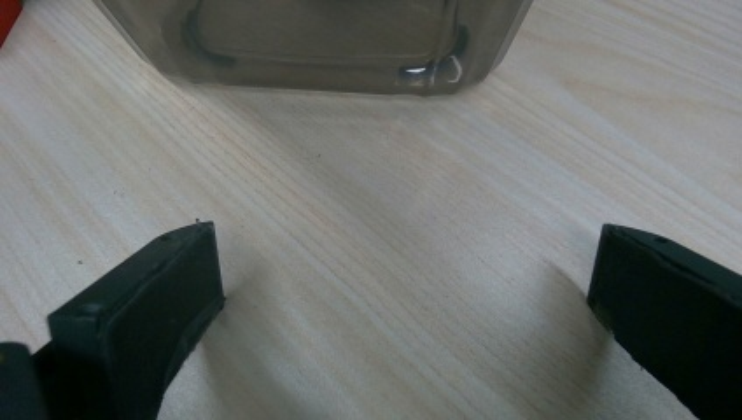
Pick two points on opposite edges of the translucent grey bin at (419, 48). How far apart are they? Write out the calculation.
Actual size ≈ 13.7 cm
Opposite edges: (135, 47), (508, 47)
Size in pixels = 508 − 135 = 373 px
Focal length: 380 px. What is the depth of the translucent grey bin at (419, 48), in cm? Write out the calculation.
Depth = focal length × actual size ÷ size in pixels = 380 × 13.7 ÷ 373 = 14.0 cm
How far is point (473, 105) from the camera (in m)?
0.127
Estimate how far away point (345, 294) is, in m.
0.099
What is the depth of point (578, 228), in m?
0.107
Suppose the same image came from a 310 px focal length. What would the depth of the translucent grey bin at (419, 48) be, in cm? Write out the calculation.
Depth = focal length × actual size ÷ size in pixels = 310 × 13.7 ÷ 373 = 11.4 cm
